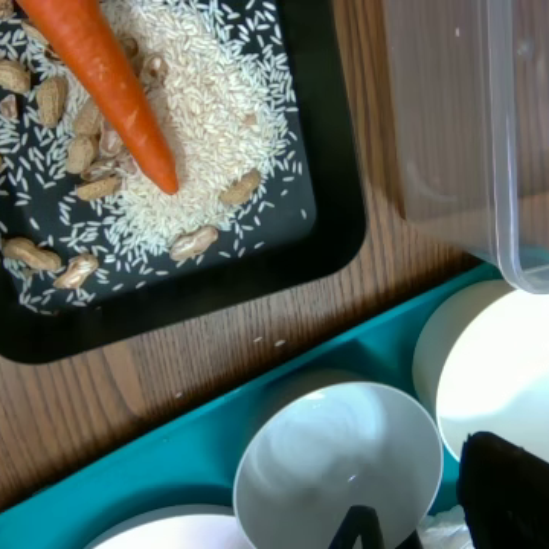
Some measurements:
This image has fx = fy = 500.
- Is the carrot at (69, 22) closest to the left or right edge of the photo?
- Left.
- Where would the black tray at (35, 337) land, bottom or top, once the image is given a quarter-turn clockwise?
- Top.
- If the camera pans right, does the black tray at (35, 337) leave the frame later or earlier than whatever is at the centre right now?
- Earlier.
